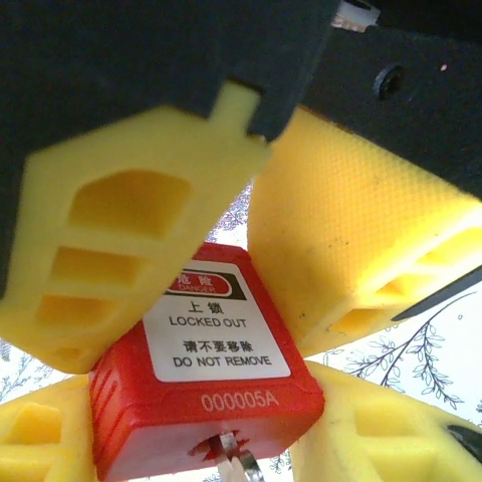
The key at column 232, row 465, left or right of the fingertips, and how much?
Right by 0.3 centimetres.
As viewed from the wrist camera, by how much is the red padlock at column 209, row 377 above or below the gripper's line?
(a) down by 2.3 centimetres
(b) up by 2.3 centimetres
(b)
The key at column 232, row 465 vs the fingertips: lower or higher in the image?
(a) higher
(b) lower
(b)
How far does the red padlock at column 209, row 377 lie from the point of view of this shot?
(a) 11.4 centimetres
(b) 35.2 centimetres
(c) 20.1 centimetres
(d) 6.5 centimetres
(d)
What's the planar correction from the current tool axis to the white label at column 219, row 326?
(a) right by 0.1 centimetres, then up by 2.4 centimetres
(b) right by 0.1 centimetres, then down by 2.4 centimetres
(a)
